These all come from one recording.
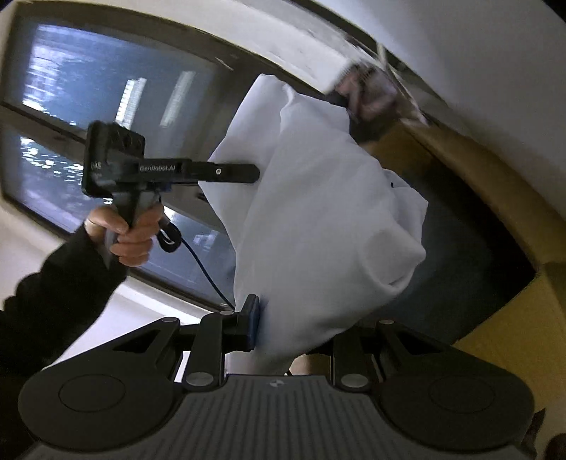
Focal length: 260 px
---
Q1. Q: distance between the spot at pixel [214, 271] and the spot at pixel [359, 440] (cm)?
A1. 159.1

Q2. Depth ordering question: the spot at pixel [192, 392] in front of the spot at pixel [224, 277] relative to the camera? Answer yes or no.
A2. Yes.

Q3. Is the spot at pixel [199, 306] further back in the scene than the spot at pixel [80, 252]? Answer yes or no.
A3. Yes.

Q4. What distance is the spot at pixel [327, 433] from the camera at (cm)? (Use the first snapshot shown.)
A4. 4.3

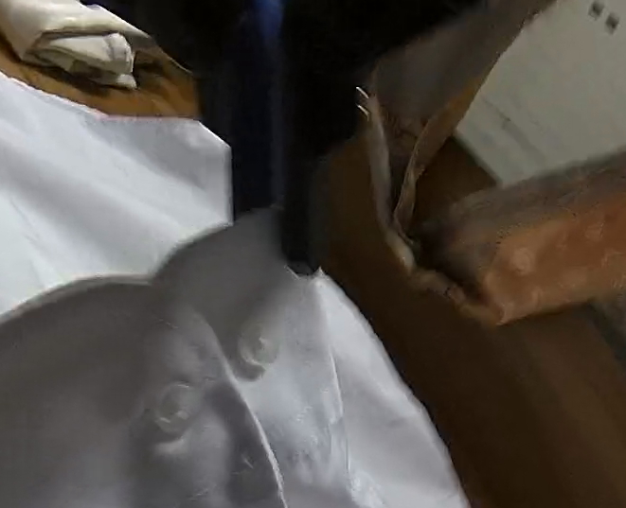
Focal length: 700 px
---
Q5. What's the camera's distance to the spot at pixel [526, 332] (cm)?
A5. 49.8

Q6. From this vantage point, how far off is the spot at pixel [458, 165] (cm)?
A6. 52.9

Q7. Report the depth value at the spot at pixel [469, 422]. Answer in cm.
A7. 50.2

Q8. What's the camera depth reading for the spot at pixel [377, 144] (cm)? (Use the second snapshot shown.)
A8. 55.8

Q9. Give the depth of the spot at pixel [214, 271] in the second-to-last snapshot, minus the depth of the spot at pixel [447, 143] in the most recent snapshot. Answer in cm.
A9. 104.4

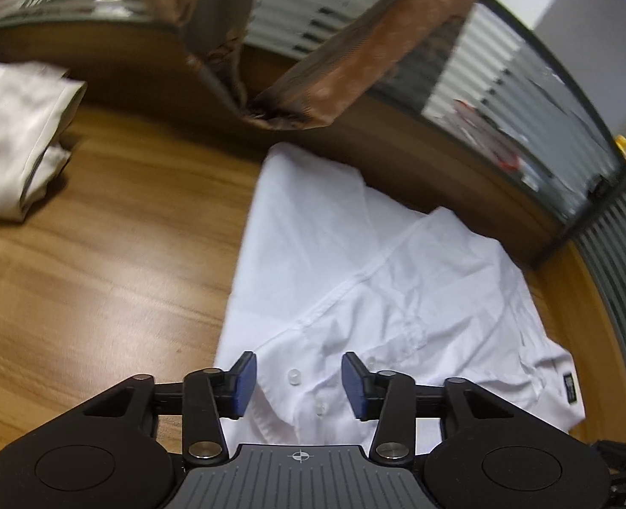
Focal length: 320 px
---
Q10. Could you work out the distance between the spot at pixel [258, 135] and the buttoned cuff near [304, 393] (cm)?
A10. 32.5

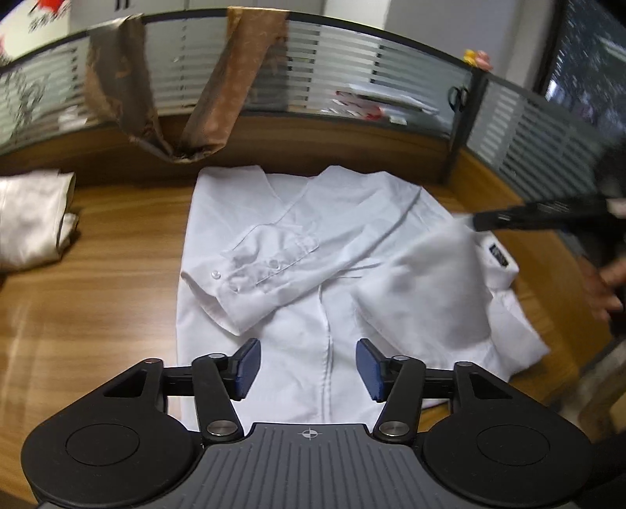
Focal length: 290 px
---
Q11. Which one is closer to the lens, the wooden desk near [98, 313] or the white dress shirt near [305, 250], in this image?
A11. wooden desk

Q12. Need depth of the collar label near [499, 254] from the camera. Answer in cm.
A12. 47.9

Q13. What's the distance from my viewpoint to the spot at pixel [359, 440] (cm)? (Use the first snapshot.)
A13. 4.0

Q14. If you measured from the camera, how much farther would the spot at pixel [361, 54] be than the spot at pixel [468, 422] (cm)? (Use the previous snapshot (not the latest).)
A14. 23.0

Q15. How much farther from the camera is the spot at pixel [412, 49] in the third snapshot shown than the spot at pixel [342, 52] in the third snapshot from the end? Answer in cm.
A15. 15.5

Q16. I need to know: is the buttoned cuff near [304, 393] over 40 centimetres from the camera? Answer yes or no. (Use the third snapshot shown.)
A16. No.

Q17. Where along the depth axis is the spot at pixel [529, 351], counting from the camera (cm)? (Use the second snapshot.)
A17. 49.6

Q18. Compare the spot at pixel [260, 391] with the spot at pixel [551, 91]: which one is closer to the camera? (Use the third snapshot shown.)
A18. spot at pixel [260, 391]

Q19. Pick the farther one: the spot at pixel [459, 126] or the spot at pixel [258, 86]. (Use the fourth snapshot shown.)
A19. spot at pixel [459, 126]

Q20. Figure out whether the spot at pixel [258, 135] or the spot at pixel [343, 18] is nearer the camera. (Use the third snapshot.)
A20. spot at pixel [343, 18]

